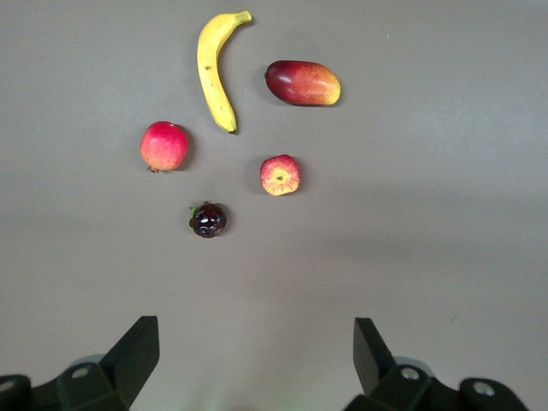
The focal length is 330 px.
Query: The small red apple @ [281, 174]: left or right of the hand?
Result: Right
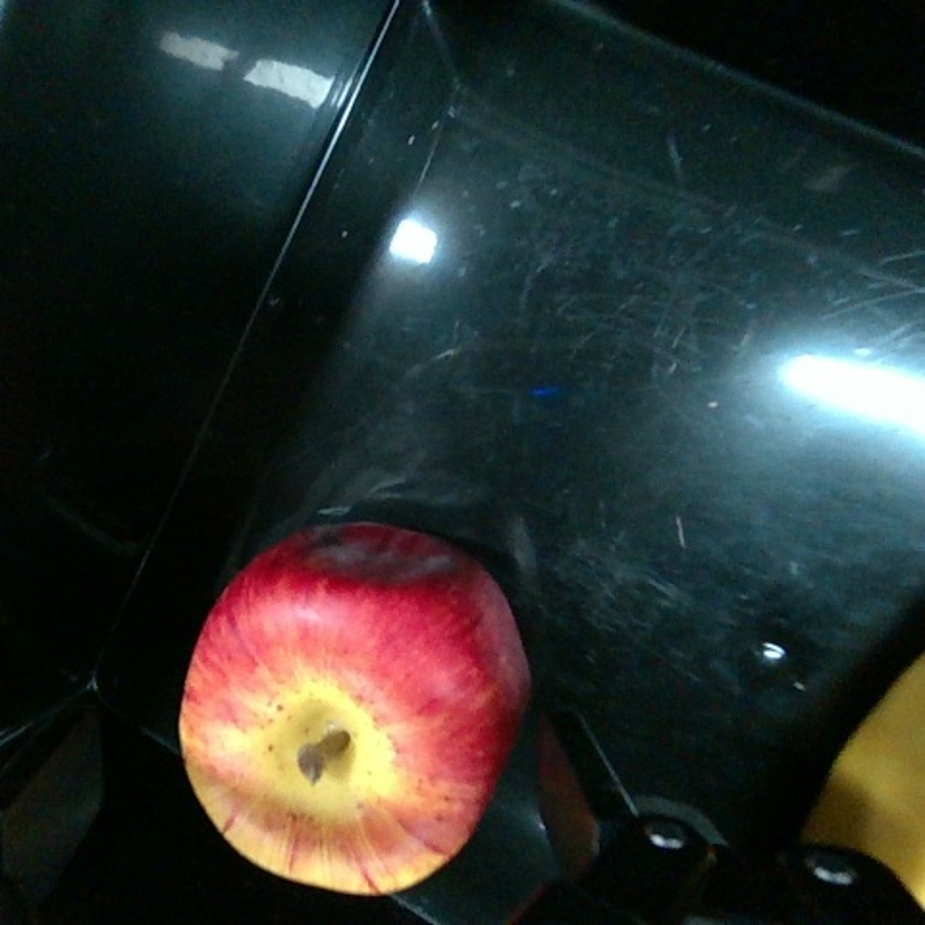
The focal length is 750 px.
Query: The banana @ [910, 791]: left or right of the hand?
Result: Right
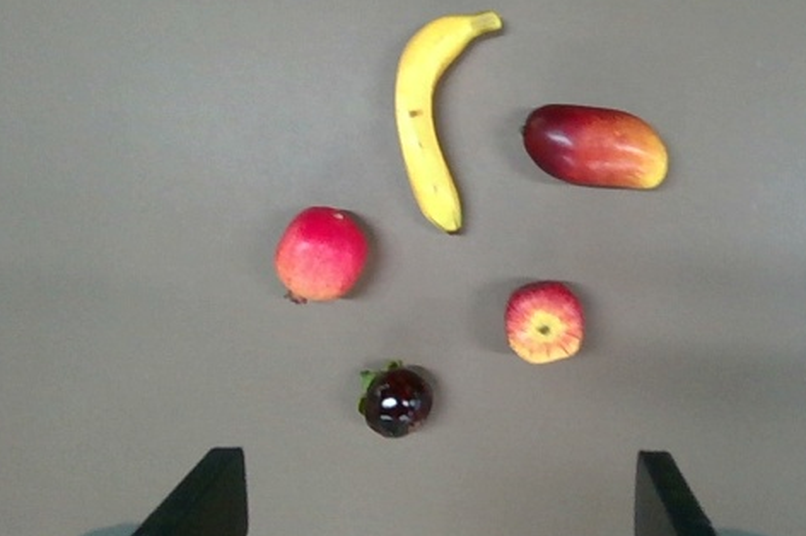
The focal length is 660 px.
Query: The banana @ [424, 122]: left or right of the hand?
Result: Left
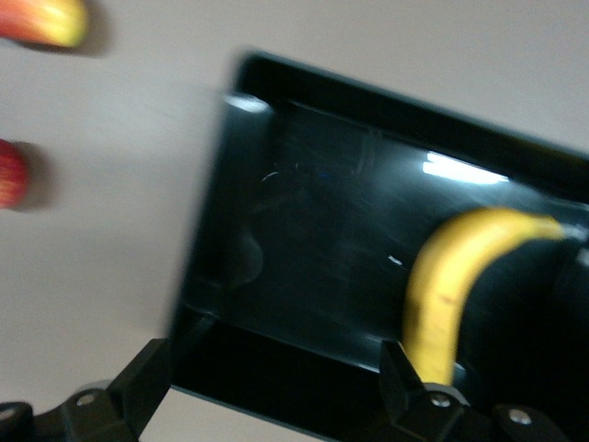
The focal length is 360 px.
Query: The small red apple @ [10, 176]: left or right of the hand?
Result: Left
